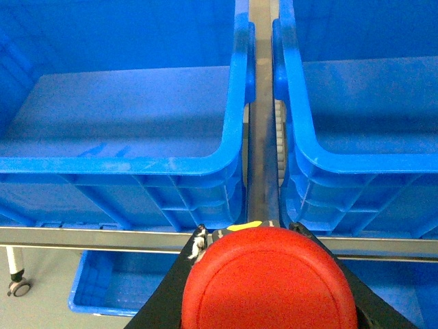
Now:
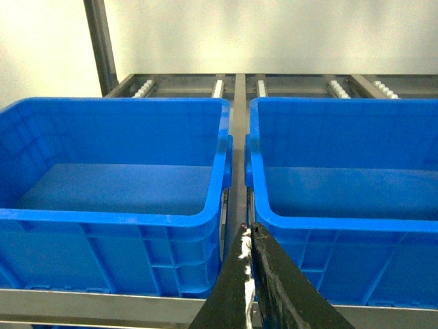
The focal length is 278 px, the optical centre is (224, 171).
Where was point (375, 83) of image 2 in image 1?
out of view
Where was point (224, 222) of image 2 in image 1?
[246, 141]
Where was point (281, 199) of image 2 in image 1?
[316, 105]
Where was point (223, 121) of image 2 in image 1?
[240, 2]
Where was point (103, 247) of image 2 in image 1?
[101, 193]
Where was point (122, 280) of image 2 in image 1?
[133, 219]
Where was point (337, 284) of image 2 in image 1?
[390, 220]
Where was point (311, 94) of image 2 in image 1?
out of view
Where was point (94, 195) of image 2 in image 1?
[92, 112]
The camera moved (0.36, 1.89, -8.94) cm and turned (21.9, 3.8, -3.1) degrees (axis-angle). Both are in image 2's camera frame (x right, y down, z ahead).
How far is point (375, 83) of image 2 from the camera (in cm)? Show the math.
Match in image 1: out of view, so can't triangulate
Estimated depth: about 105.8 cm
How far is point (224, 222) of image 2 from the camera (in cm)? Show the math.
Match in image 1: (246, 141)
Lens distortion: small
With the camera's turn undone = (246, 141) rotated by (-21.9, -3.8, 3.1) degrees = (226, 250)
Parallax in y = 250 - 222 = 28 px
Pixels from centre = 250 - 171 = 79 px
Depth = (focal length * move down - pixels from centre * move ahead) / parallax = (278 * 1.89 - 79 * (-8.94)) / 28 = (525.42 - (-706.26)) / 28 = 1231.68 / 28 = 44.0 cm
